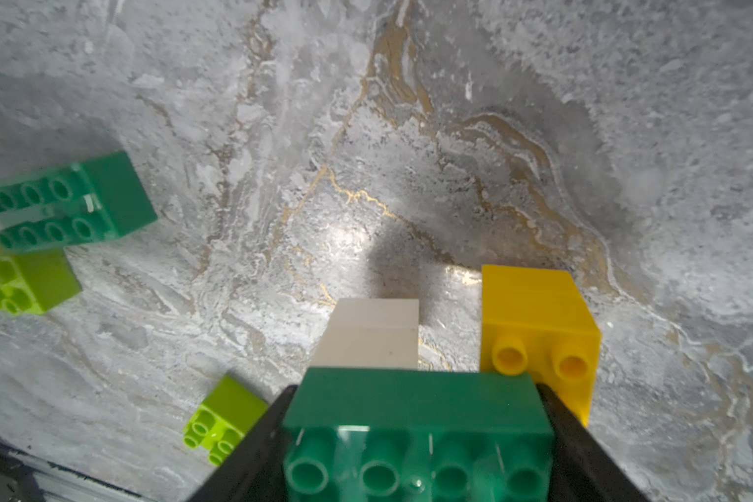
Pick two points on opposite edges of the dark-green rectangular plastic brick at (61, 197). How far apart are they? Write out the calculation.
True span ≈ 3.2 cm
Edge pixels: (54, 168), (72, 244)
Span in the image = √((72 - 54)² + (244 - 168)²) = 78 px
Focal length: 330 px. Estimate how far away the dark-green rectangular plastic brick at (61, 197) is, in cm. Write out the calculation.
Depth = focal length × true span / span in the image = 330 × 3.2 / 78 = 13.5 cm
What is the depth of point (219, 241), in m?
0.15
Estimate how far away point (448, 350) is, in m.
0.15
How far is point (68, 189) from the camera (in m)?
0.13
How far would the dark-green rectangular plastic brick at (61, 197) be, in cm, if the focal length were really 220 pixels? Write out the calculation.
Depth = focal length × true span / span in the image = 220 × 3.2 / 78 = 9.0 cm
